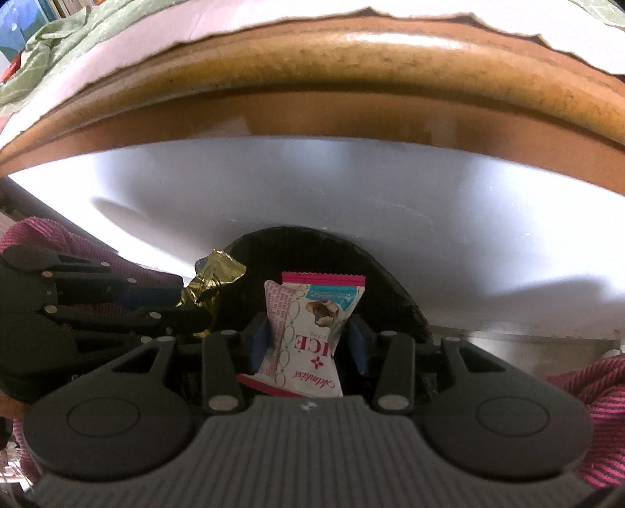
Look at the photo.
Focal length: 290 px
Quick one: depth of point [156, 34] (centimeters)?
~10.3 centimeters.
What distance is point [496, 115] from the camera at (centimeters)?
~9.2 centimeters.
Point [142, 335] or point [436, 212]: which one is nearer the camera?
Point [142, 335].
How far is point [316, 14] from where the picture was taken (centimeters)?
~7.5 centimeters.
